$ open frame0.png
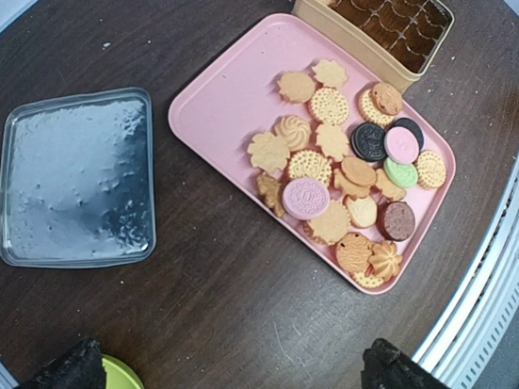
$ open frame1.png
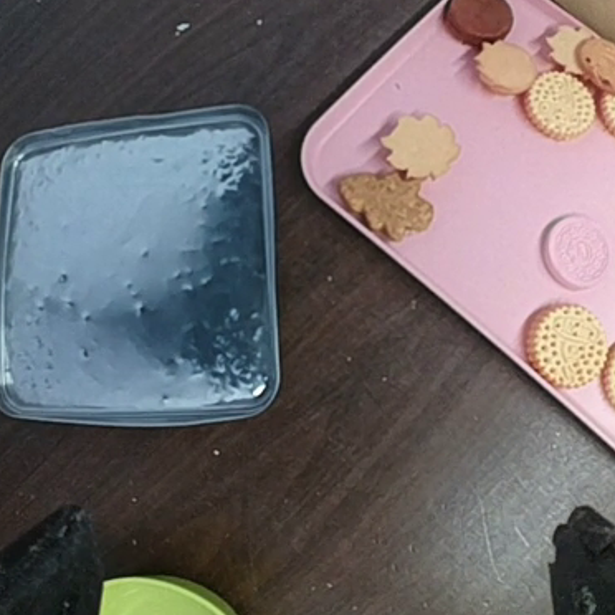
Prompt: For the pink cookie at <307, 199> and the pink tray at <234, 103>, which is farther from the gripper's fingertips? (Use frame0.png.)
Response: the pink tray

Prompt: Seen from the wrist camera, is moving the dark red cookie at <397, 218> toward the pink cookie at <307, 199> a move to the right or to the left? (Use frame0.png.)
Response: left

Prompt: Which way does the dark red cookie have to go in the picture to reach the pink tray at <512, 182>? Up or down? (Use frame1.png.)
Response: down

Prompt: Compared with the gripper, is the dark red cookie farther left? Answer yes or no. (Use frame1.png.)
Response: no

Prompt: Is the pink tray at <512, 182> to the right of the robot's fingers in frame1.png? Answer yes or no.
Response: yes

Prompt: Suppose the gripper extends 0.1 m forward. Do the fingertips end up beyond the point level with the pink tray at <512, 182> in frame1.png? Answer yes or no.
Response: no

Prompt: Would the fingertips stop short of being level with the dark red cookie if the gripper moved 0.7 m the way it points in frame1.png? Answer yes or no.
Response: no

